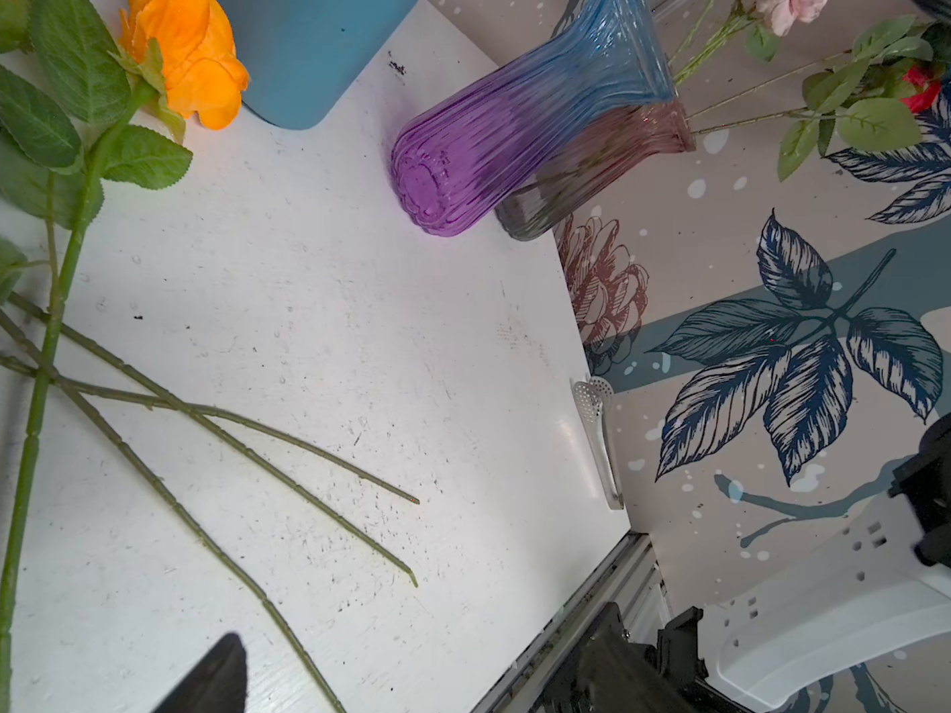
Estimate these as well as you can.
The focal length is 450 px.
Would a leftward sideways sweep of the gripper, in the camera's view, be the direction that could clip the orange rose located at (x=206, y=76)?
Yes.

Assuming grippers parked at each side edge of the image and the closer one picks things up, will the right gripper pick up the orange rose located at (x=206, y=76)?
No.

